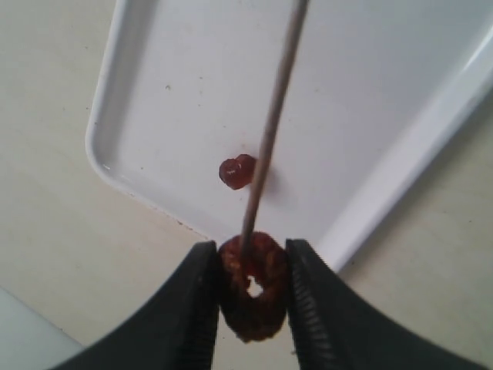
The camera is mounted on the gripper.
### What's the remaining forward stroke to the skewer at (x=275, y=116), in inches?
About 5 in.

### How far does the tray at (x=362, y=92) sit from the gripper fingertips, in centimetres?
13 cm, roughly.

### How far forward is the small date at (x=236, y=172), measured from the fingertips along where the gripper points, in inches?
4 in or so.

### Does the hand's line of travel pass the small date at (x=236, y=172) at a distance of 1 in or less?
yes

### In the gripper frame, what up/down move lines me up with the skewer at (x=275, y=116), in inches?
It's 1 in up in the gripper's frame.

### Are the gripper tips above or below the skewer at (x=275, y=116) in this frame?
In the frame, the gripper tips are below the skewer at (x=275, y=116).

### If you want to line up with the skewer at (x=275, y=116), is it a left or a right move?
The answer is right.

